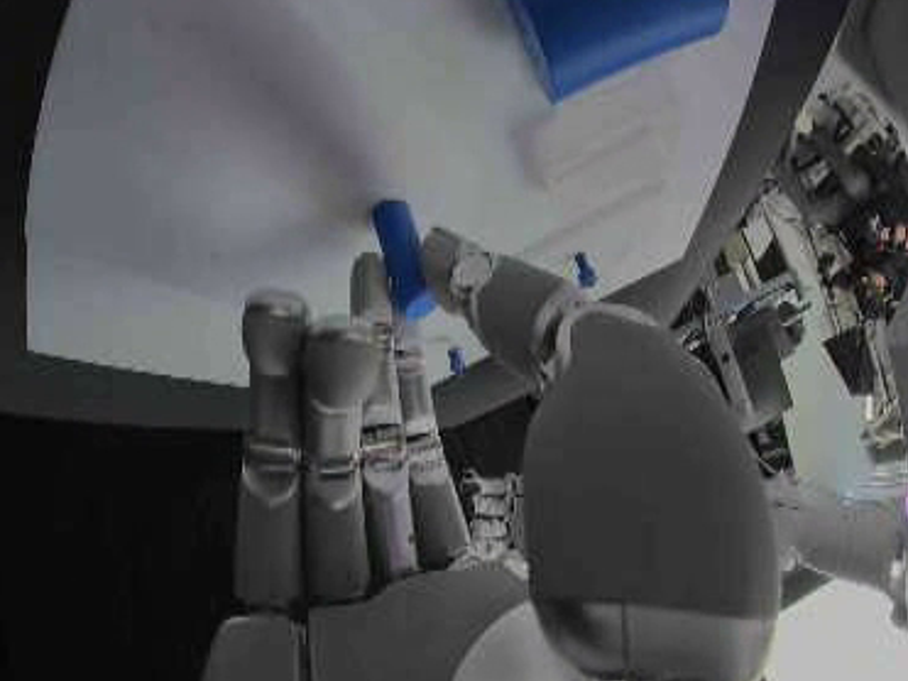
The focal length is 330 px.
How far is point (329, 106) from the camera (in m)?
0.089
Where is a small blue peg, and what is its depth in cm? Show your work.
Position in the image: (397, 255)
Opposite edges: (388, 198), (416, 320)
Size in pixels = sqrt((416 - 388)^2 + (320 - 198)^2) = 125 px
Physical size ≈ 4.5 cm
Depth = focal length * physical size / size in pixels = 330 * 4.5 / 125 = 11.9 cm
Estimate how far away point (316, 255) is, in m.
0.148
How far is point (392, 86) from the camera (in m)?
0.093
